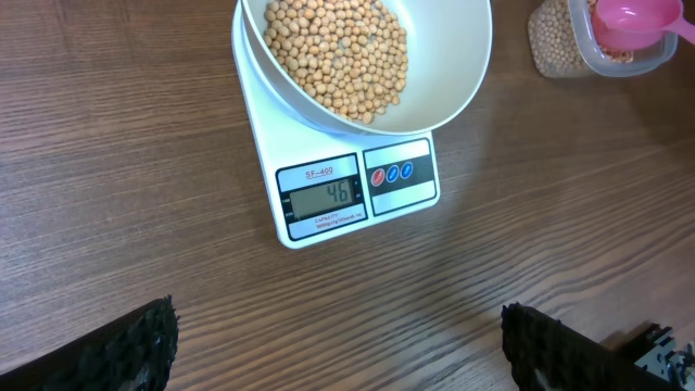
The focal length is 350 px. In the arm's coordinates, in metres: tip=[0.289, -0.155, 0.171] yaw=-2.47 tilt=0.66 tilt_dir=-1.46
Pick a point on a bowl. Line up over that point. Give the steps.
Bowl: at (447, 25)
Spot straight below the gripper: (254, 260)
Offset right in the picture ≈ 0.125 m
Offset up in the picture ≈ 0.175 m
Picture right, in the arm's axes = (cos(yaw), sin(yaw)) = (cos(-2.47), sin(-2.47)) = (-0.783, -0.622)
Picture up, in the arm's axes = (-sin(yaw), cos(yaw)) = (0.622, -0.783)
Move = offset right · picture right + offset up · picture up = 0.125 · (-0.783, -0.622) + 0.175 · (0.622, -0.783) = (0.011, -0.215) m
Goal = tip + move = (0.289, -0.155) + (0.011, -0.215) = (0.300, -0.370) m
Length of the move = √(0.011² + (-0.215)²) = 0.215 m
Lined up before moving (within 0.02 m)? 0.215 ≥ 0.02, so no
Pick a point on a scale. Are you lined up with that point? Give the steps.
Scale: at (349, 180)
Spot straight below the gripper: (254, 260)
Offset right in the picture ≈ 0.068 m
Offset up in the picture ≈ 0.062 m
Picture right, in the arm's axes = (cos(yaw), sin(yaw)) = (cos(-2.47), sin(-2.47)) = (-0.783, -0.622)
Picture up, in the arm's axes = (-sin(yaw), cos(yaw)) = (0.622, -0.783)
Move = offset right · picture right + offset up · picture up = 0.068 · (-0.783, -0.622) + 0.062 · (0.622, -0.783) = (-0.015, -0.091) m
Goal = tip + move = (0.289, -0.155) + (-0.015, -0.091) = (0.274, -0.246) m
Length of the move = √((-0.015)² + (-0.091)²) = 0.092 m
Lined up (within 0.02 m)? 0.092 ≥ 0.02, so no
